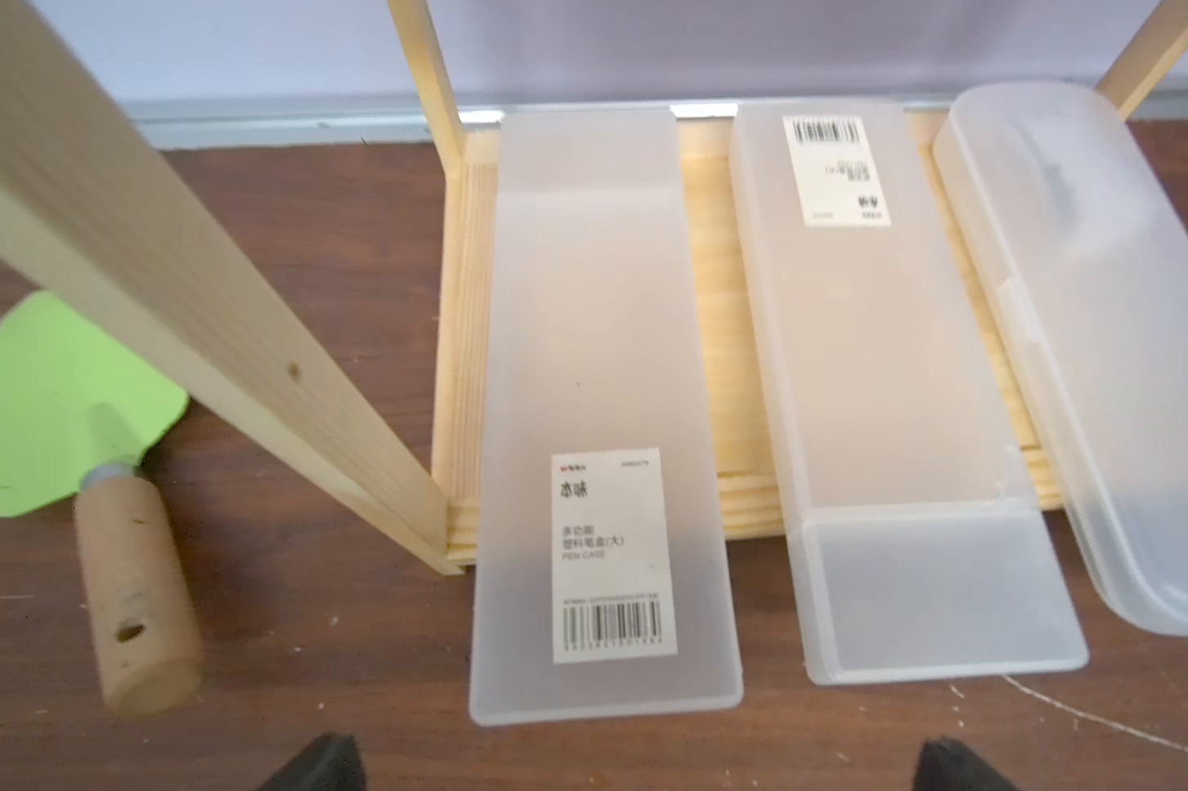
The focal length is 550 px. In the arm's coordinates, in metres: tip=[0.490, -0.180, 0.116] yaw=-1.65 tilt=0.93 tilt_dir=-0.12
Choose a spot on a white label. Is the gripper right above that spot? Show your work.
White label: at (611, 530)
Spot straight below the gripper: (626, 728)
Gap right in the image ≈ -0.007 m
Gap up in the image ≈ 0.049 m
Image right, in the arm's axes = (cos(yaw), sin(yaw)) = (cos(-1.65), sin(-1.65)) = (-0.079, -0.997)
Image up, in the arm's axes = (-sin(yaw), cos(yaw)) = (0.997, -0.079)
Move = gap right * image right + gap up * image up = -0.007 * (-0.079, -0.997) + 0.049 * (0.997, -0.079) = (0.049, 0.003) m
Goal = tip + move = (0.490, -0.180) + (0.049, 0.003) = (0.539, -0.177) m
Length of the move = sqrt(0.049^2 + 0.003^2) = 0.049 m
Lined up (within 0.02 m)? 0.049 >= 0.02, so no
